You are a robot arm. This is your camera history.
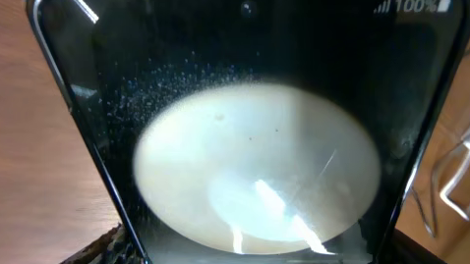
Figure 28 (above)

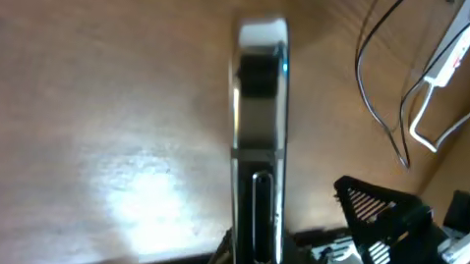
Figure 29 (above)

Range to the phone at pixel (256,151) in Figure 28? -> Approximately 6.8 centimeters
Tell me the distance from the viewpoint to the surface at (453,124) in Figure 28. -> Approximately 42.2 centimeters
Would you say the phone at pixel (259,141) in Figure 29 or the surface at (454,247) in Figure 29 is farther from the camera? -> The surface at (454,247) in Figure 29
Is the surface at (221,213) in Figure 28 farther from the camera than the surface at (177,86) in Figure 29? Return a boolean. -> False
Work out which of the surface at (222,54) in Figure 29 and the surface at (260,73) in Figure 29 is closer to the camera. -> The surface at (260,73) in Figure 29
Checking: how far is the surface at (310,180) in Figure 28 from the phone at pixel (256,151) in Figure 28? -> Approximately 1.5 centimeters
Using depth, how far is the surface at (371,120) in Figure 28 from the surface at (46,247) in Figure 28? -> Approximately 25.5 centimeters
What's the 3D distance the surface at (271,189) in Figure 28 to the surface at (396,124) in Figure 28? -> Approximately 3.1 centimeters
